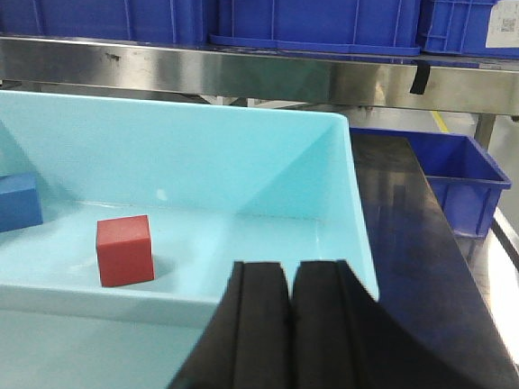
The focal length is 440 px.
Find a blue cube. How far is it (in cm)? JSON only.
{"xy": [21, 211], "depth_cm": 36.3}
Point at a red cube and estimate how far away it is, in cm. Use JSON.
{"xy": [122, 238], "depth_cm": 29.3}
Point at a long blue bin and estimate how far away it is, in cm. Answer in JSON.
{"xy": [311, 9], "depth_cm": 72.1}
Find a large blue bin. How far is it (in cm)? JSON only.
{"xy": [150, 4], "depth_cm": 63.3}
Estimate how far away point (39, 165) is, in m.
0.401
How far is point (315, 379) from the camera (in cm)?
7.2
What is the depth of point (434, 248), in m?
0.375
